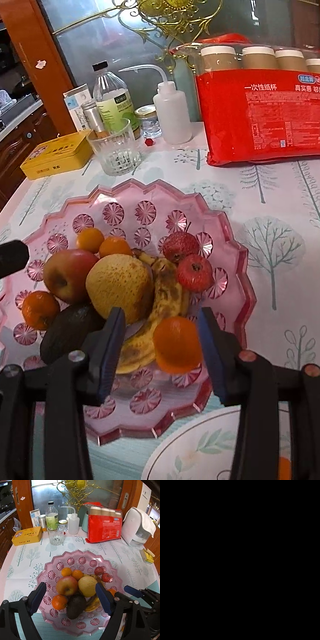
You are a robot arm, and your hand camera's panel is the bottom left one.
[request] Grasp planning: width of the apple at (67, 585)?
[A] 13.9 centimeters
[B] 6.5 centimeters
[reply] B
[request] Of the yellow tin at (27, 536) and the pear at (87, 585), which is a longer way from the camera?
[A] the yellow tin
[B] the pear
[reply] A
